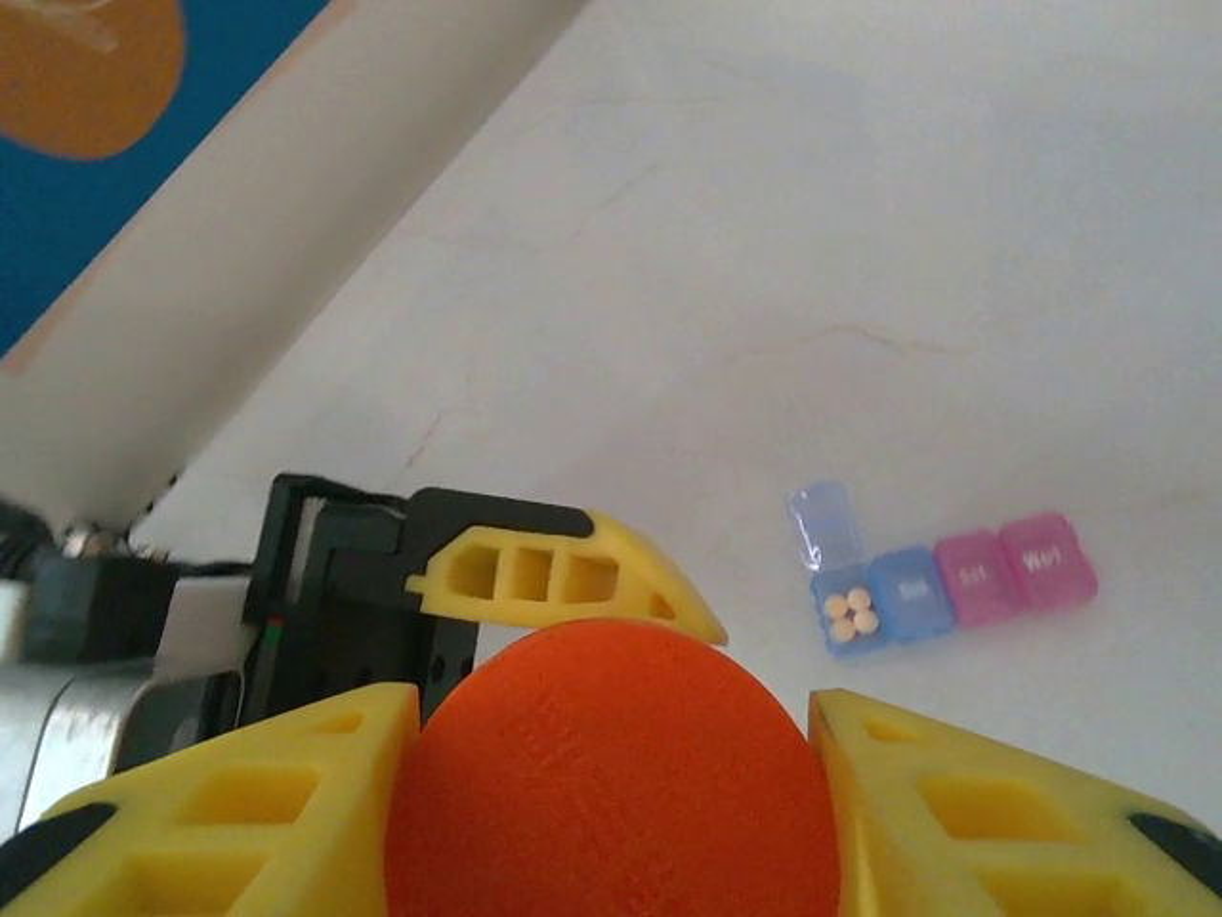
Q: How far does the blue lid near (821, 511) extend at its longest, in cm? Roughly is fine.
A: 5 cm.
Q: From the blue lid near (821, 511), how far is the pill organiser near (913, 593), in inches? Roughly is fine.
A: My estimate is 3 in.
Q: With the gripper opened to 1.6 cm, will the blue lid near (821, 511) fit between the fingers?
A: no
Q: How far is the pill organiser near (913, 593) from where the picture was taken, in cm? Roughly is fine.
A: The pill organiser near (913, 593) sits about 33 cm away.
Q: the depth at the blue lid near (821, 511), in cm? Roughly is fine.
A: The depth is 39 cm.
